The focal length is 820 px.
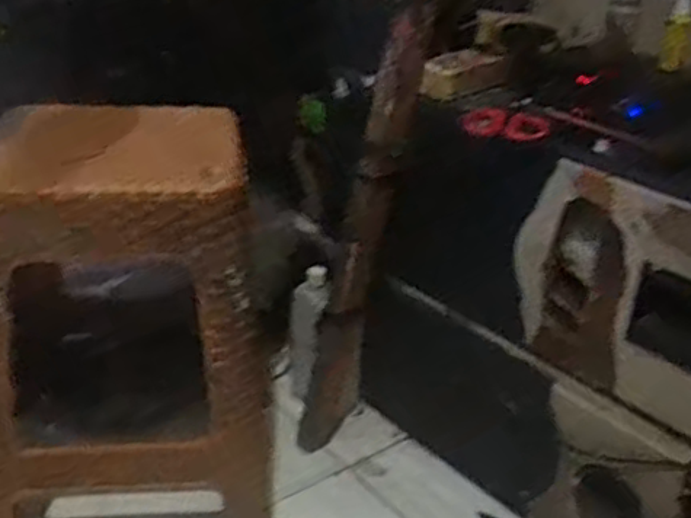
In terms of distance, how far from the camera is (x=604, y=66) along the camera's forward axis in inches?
40.71

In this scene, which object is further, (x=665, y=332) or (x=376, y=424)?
(x=376, y=424)

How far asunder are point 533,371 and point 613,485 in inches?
6.16

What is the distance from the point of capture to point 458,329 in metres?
1.078

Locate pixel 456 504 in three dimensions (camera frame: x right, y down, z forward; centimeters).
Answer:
(14.8, 33.0, 110.3)

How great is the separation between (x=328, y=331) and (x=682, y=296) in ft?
1.620

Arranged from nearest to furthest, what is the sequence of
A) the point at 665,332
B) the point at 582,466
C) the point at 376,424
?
the point at 665,332, the point at 582,466, the point at 376,424

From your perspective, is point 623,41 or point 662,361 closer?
point 662,361

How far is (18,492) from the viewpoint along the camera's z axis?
943 millimetres

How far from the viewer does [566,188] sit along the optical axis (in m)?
0.887

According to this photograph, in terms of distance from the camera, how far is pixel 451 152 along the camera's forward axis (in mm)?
966

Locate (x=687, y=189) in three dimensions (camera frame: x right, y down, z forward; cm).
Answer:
(34.0, -6.9, 82.0)

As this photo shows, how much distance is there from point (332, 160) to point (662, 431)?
0.630m

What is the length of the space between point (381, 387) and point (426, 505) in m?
0.216

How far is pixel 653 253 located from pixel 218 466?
1.753ft

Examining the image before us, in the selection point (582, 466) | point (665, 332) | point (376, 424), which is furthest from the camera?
point (376, 424)

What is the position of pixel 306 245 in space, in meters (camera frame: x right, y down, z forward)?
(-0.058, -0.020, 1.199)

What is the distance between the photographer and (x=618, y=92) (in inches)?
40.73

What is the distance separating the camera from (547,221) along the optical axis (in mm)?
922

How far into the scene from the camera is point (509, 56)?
1.073 m

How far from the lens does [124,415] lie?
51.38 inches

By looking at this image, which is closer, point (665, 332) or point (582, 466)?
point (665, 332)

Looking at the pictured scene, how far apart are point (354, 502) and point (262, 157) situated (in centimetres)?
85.8
